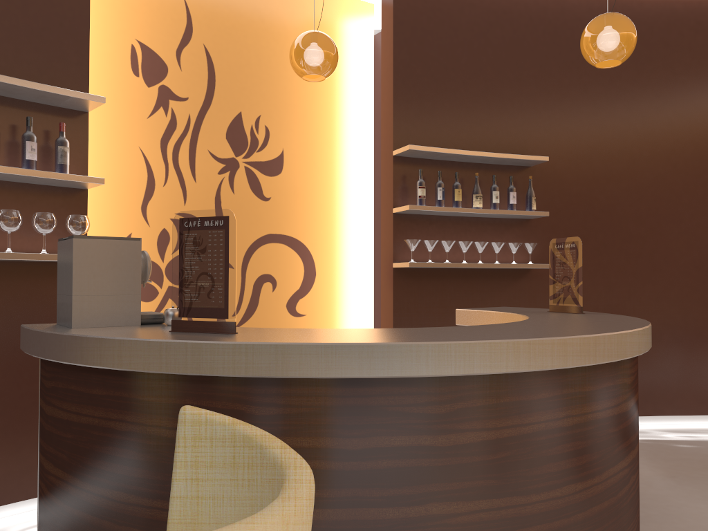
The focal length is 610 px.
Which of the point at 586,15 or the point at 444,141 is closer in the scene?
the point at 444,141

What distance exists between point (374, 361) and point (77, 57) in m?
2.81

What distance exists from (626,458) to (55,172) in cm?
296

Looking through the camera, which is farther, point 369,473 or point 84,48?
point 84,48

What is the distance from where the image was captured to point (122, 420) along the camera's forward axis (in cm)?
194

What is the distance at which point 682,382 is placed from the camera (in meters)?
5.36

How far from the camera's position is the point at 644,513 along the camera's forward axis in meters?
3.37

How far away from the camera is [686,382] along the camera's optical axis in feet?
17.6

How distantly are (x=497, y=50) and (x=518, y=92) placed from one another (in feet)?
1.30

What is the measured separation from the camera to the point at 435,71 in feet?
16.1

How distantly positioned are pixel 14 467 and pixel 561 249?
3.17 meters

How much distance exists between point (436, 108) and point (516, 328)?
3018 mm

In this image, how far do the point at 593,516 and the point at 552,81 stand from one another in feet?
13.4

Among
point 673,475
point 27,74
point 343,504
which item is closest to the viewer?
point 343,504

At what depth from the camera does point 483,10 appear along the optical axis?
16.7ft

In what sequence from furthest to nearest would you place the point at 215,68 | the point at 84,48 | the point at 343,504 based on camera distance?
1. the point at 215,68
2. the point at 84,48
3. the point at 343,504

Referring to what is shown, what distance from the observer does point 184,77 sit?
15.2 ft

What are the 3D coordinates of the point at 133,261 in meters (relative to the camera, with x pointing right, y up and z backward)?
(-0.85, 0.01, -2.36)

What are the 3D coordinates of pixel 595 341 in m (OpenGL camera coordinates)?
(0.79, -0.25, -2.01)

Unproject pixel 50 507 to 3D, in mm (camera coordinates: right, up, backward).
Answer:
(-1088, -868, -2196)

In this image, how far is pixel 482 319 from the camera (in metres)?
3.62

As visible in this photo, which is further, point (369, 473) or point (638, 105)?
point (638, 105)

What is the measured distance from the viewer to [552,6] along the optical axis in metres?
5.27
